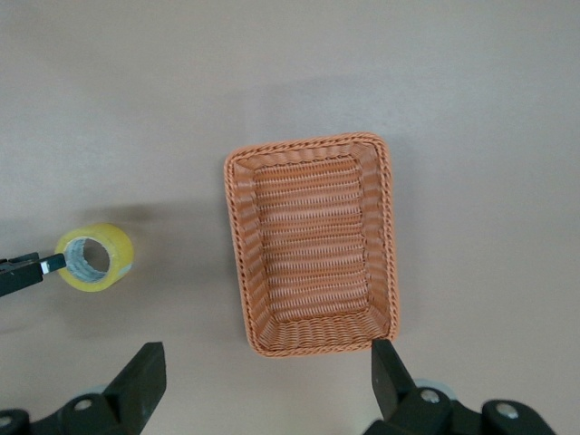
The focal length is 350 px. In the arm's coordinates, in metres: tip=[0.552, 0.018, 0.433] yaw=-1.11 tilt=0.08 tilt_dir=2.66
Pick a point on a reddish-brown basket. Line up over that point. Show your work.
Reddish-brown basket: at (311, 204)
Spot straight below the gripper: (299, 212)
Error right in the image ≈ 0.018 m
Error up in the image ≈ 0.014 m
Image right, in the arm's axes = (cos(yaw), sin(yaw)) = (cos(-1.11), sin(-1.11)) = (0.445, -0.896)
Image up, in the arm's axes = (-sin(yaw), cos(yaw)) = (0.896, 0.445)
Move = error right × image right + error up × image up = 0.018 × (0.445, -0.896) + 0.014 × (0.896, 0.445) = (0.021, -0.010) m
New position = tip + move = (0.552, 0.018) + (0.021, -0.010) = (0.573, 0.008) m
Distance to move = √(0.021² + (-0.010)²) = 0.023 m
Already lined up (within 0.02 m)? 0.023 ≥ 0.02, so no
